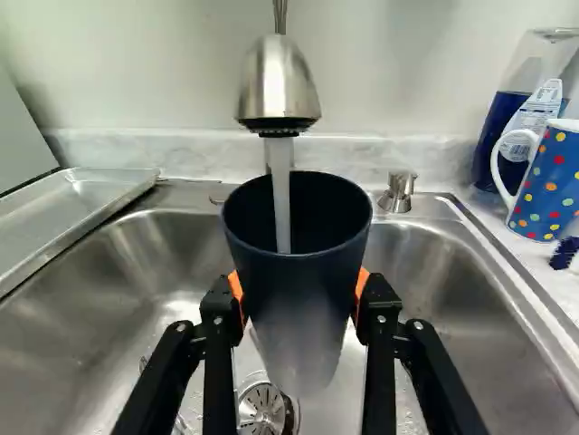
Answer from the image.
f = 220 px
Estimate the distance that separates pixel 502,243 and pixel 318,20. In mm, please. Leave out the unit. 414
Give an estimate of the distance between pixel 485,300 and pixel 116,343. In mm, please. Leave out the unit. 522
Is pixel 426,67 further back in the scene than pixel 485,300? yes
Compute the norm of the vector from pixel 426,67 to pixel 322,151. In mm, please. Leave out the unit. 207
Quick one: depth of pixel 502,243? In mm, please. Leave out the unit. 282
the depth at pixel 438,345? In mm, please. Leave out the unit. 107
